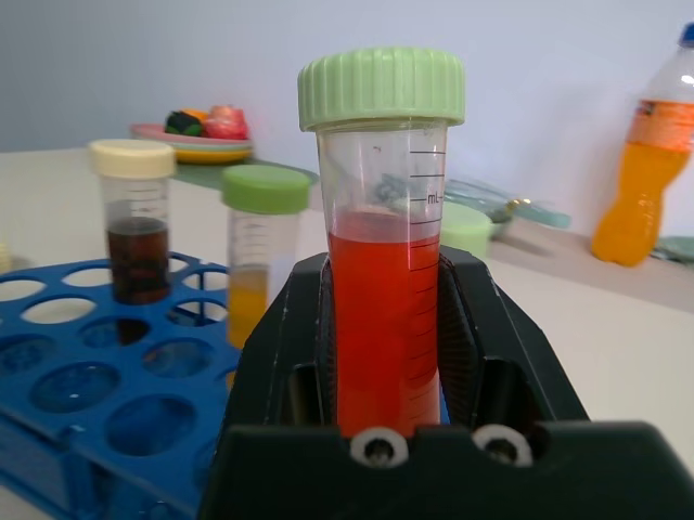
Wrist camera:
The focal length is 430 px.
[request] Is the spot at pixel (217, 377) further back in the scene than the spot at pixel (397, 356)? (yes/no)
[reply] yes
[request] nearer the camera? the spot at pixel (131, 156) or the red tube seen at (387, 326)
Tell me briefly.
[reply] the red tube seen at (387, 326)
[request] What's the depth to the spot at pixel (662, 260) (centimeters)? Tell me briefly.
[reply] Maybe 52.7 centimeters.
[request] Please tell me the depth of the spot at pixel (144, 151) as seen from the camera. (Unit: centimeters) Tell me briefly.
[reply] Roughly 18.2 centimeters.
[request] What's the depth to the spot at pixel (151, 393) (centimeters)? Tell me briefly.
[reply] 14.6 centimeters from the camera.
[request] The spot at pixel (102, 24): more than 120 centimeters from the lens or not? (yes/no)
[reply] no
